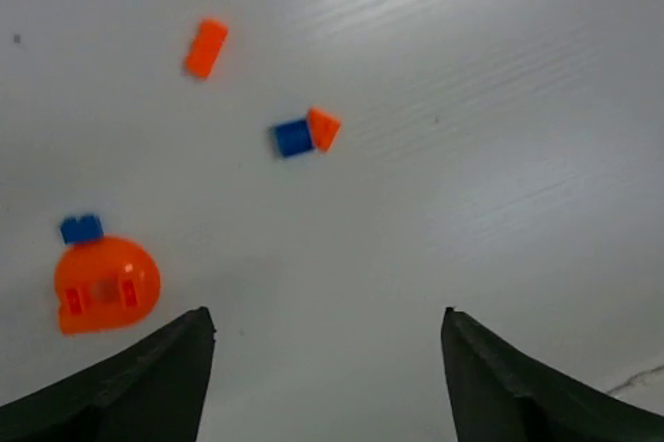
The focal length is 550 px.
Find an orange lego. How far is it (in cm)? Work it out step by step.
Location: (212, 31)
Endpoints: (194, 75), (217, 21)
Size in the image = sqrt((217 - 194)^2 + (75 - 21)^2) = 59 px
Real size ≈ 2.5 cm
Distance = focal length * real size / size in the image = 550 * 2.5 / 59 = 23.3 cm
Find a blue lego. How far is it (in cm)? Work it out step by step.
Location: (79, 230)
Endpoints: (60, 232), (101, 226)
Size in the image = sqrt((101 - 60)^2 + (232 - 226)^2) = 41 px
Real size ≈ 1.8 cm
Distance = focal length * real size / size in the image = 550 * 1.8 / 41 = 24.1 cm
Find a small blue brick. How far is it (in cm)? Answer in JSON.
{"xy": [294, 135], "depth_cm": 25.5}
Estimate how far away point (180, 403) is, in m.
0.121
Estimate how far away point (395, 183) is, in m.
0.280
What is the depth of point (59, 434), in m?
0.072
